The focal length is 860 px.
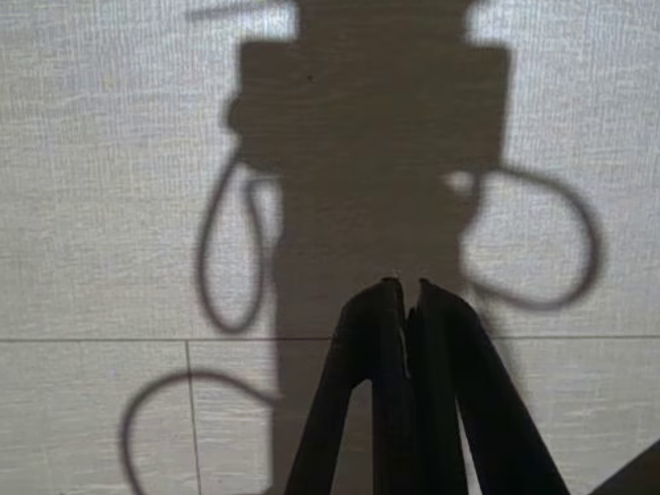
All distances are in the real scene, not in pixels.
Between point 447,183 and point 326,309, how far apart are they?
0.294 ft

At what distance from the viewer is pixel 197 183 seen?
0.435m

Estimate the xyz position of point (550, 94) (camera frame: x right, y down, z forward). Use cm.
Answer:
(10.5, -7.2, 42.1)

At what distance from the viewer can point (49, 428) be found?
1.558 ft

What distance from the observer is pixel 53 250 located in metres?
0.446

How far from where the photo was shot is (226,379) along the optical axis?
18.24 inches

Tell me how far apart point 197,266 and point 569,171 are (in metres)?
0.192

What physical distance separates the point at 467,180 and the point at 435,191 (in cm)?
1.6

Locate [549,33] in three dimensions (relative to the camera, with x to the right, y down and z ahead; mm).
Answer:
(102, -98, 413)

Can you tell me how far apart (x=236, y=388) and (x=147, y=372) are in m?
0.049

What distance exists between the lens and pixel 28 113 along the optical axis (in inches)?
16.82

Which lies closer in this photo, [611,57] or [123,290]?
[611,57]

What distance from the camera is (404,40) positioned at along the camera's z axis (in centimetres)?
41.5

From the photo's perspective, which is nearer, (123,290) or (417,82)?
(417,82)

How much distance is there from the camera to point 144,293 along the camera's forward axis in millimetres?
451

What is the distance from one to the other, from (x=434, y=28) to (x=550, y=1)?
0.054 m

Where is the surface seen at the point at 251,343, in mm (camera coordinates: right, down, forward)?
(-42, 52, 457)

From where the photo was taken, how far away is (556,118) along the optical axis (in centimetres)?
42.3

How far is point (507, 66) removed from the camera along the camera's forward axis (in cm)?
41.7

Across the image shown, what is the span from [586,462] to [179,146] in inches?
11.03

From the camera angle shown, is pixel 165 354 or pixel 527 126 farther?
pixel 165 354
